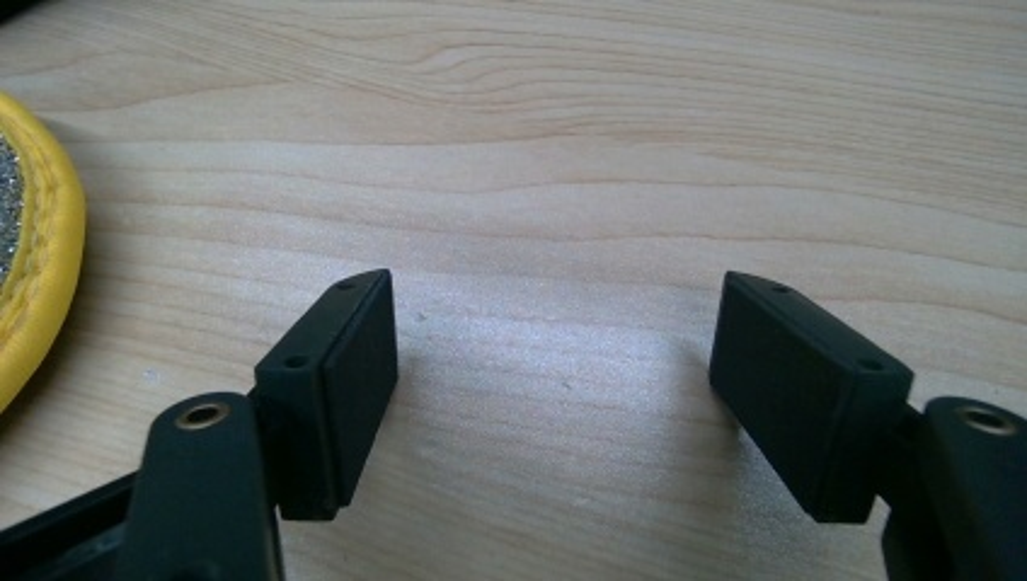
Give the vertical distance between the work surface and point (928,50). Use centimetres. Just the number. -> 0.0
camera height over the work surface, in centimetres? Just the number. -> 10.4
